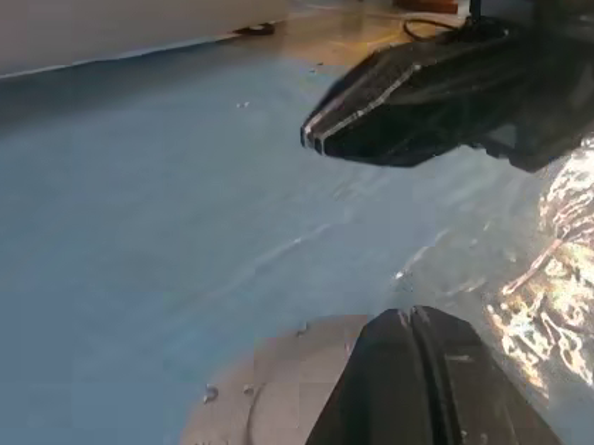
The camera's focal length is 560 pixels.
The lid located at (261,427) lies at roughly 140 millimetres from the camera.
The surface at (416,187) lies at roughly 389 millimetres from the camera.
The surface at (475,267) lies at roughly 298 millimetres from the camera.
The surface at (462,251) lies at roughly 314 millimetres from the camera.
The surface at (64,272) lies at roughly 290 millimetres from the camera.
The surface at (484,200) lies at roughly 374 millimetres from the camera.
